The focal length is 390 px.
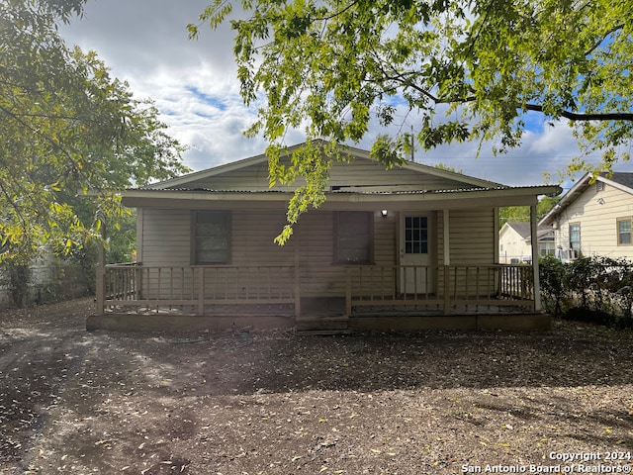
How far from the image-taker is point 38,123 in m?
4.97

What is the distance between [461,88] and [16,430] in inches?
240

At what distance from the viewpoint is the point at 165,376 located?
518 centimetres

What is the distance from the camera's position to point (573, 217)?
18.1 metres

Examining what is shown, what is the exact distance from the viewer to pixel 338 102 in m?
5.66

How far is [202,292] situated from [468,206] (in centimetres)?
549

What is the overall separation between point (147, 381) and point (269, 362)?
164 cm

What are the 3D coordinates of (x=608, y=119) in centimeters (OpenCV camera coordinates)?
(463, -187, 614)

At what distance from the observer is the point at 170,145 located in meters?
18.0

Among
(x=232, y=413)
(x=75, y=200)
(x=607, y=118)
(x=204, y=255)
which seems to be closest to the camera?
(x=232, y=413)

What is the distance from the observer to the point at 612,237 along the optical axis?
1538 cm

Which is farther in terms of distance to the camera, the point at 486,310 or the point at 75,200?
the point at 75,200

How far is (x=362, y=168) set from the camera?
960 cm

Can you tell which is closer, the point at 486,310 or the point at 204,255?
the point at 486,310

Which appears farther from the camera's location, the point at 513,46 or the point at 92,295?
the point at 92,295

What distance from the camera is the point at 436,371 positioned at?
208 inches

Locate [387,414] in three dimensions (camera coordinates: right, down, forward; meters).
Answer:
(0.72, 1.80, 3.96)

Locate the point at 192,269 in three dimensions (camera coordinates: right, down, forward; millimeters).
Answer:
(-2543, 658, 7941)

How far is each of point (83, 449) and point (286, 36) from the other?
4544 millimetres

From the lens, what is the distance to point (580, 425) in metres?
3.65

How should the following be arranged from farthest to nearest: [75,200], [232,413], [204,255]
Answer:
1. [75,200]
2. [204,255]
3. [232,413]

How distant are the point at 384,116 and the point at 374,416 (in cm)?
421

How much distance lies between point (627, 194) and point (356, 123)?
14035mm
